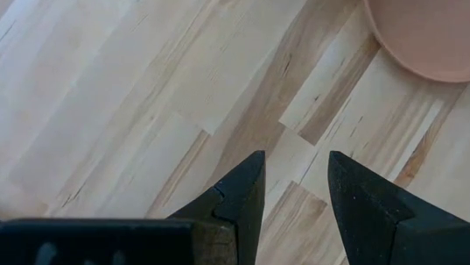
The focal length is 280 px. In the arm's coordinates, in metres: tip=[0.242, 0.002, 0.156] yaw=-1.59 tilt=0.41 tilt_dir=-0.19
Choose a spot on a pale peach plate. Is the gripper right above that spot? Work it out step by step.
Pale peach plate: at (457, 5)
Going straight down, the gripper lands at: (273, 143)
Error right in the image ≈ 0.195 m
Error up in the image ≈ 0.143 m
Image right, in the arm's axes = (cos(yaw), sin(yaw)) = (cos(-1.59), sin(-1.59)) = (-0.019, -1.000)
Image up, in the arm's axes = (-sin(yaw), cos(yaw)) = (1.000, -0.019)
Move = error right × image right + error up × image up = 0.195 × (-0.019, -1.000) + 0.143 × (1.000, -0.019) = (0.139, -0.198) m
Target = tip + move = (0.242, 0.002) + (0.139, -0.198) = (0.381, -0.196) m
Length of the move = √(0.139² + (-0.198)²) = 0.242 m
Lined up (within 0.02 m)? 0.242 ≥ 0.02, so no
